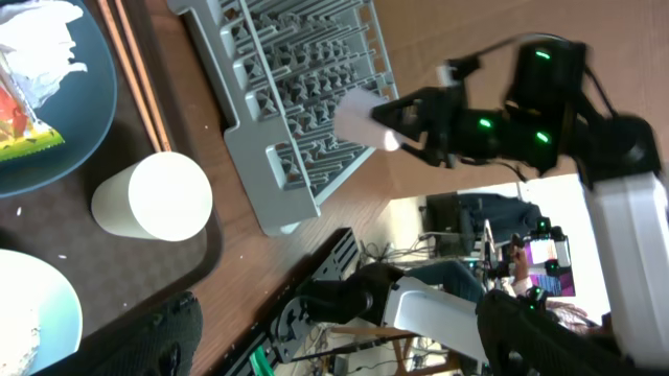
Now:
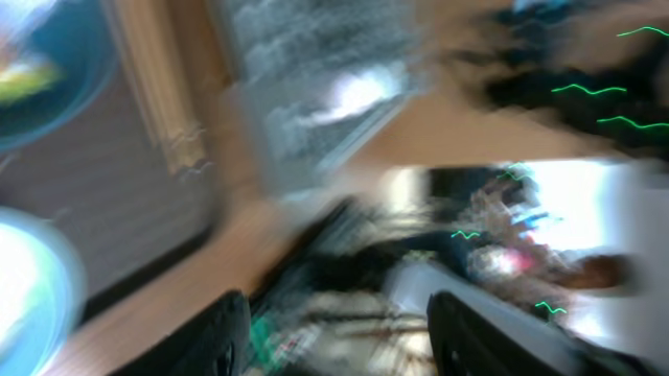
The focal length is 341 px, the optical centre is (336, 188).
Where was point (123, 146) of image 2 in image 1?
hidden
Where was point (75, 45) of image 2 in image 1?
[87, 105]
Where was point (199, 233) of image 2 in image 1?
[197, 267]
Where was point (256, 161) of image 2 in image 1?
[249, 198]
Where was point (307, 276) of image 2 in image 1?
[304, 307]
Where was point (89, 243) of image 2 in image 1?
[96, 278]
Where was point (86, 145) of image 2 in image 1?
[94, 190]
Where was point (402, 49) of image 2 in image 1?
[382, 90]
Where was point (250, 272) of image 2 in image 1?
[249, 304]
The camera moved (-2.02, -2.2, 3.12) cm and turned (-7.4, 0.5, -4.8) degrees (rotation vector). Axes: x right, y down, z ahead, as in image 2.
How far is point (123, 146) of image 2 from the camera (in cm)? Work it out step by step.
Match in image 1: hidden, so can't triangulate
Depth by eye: about 29.2 cm
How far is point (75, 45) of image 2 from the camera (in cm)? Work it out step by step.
Match in image 1: (87, 105)
Lens distortion: small
With the camera's turn undone = (87, 105) rotated by (7.4, -0.5, 4.8) degrees = (81, 34)
Shift in y = 34 - 45 = -11 px
Pixels from centre = 34 - 188 = -154 px
Depth = (focal length * move down - pixels from centre * move ahead) / shift = (341 * (-2.2) - (-154) * 3.12) / (-11) = (-750.2 - (-480.48)) / (-11) = -269.72 / (-11) = 24.5 cm
